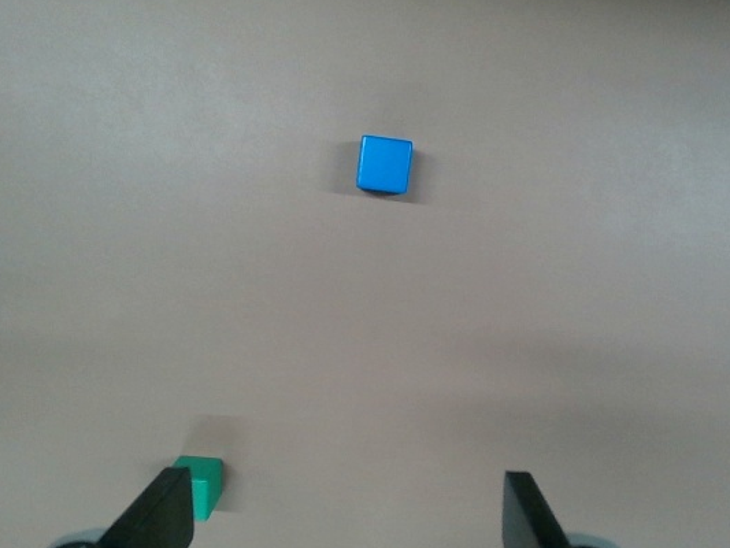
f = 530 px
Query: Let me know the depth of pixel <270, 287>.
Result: Roughly 22.9 in.
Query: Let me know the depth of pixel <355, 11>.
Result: Roughly 21.2 in.
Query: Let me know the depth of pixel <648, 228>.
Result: Roughly 22.0 in.
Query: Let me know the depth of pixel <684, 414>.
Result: Roughly 23.2 in.
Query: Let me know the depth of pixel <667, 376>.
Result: Roughly 22.9 in.
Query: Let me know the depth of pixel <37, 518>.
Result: Roughly 24.7 in.
